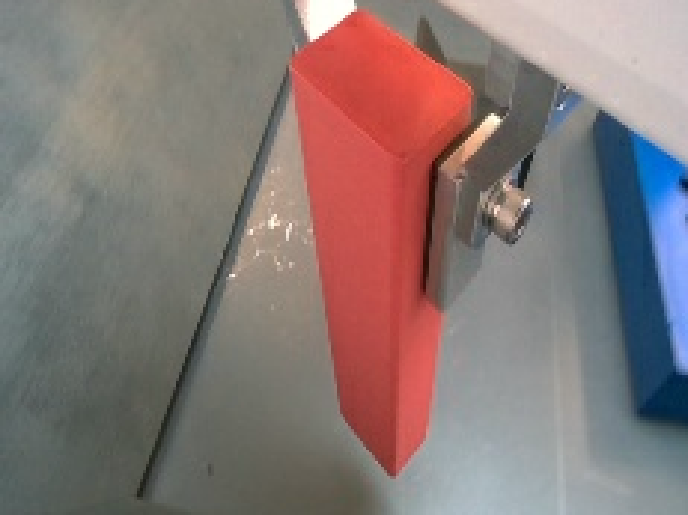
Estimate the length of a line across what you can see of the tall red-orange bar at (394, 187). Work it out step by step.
Actual size ≈ 14.3 cm
Opposite edges: (371, 17), (428, 427)
Size in the image = √((428 - 371)² + (427 - 17)²) = 414 px
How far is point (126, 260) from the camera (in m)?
0.291
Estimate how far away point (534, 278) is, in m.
0.360
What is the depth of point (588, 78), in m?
0.067
